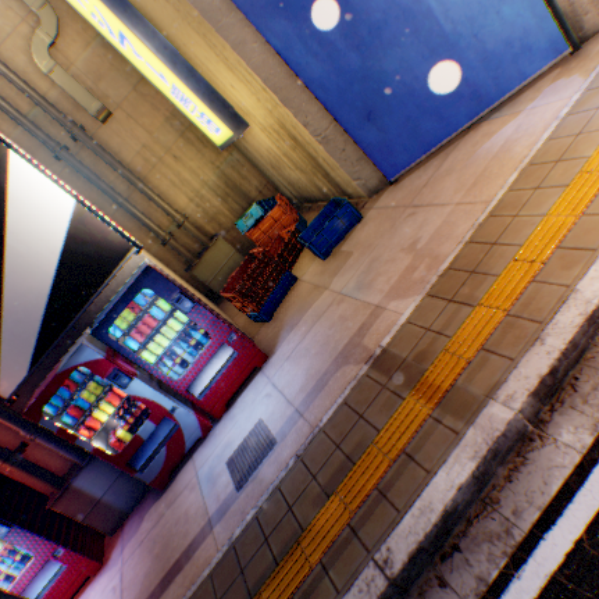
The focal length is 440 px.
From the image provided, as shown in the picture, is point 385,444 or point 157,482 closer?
point 385,444

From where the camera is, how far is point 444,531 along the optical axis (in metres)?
2.91

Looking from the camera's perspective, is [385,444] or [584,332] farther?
[385,444]

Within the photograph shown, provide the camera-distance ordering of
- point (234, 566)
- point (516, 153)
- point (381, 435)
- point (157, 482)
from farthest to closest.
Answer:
1. point (157, 482)
2. point (516, 153)
3. point (234, 566)
4. point (381, 435)

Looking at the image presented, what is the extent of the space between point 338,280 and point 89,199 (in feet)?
19.2

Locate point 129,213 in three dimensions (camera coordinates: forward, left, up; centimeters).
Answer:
(909, 348, 174)

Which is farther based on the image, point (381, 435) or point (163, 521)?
point (163, 521)

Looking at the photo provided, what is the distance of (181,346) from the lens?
20.0 ft

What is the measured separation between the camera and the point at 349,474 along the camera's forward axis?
3.67 metres

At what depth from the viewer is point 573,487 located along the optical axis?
103 inches

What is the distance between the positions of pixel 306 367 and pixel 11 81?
7.57 m

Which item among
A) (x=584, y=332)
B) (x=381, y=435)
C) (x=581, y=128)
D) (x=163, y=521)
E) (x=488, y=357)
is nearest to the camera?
(x=584, y=332)

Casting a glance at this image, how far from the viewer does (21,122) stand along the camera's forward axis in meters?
8.17

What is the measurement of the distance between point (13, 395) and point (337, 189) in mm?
5909

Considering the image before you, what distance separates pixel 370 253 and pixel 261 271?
6.17 feet

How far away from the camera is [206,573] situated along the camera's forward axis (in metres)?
4.21

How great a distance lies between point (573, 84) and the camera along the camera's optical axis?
16.7 ft

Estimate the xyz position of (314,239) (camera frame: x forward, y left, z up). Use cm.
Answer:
(697, -23, 91)

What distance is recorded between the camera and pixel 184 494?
18.2ft

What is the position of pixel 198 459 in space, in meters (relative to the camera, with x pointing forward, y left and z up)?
(5.89, 1.37, -2.17)

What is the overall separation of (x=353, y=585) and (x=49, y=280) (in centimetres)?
505

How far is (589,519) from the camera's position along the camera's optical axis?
2.45 metres

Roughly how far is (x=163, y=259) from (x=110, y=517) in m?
5.36
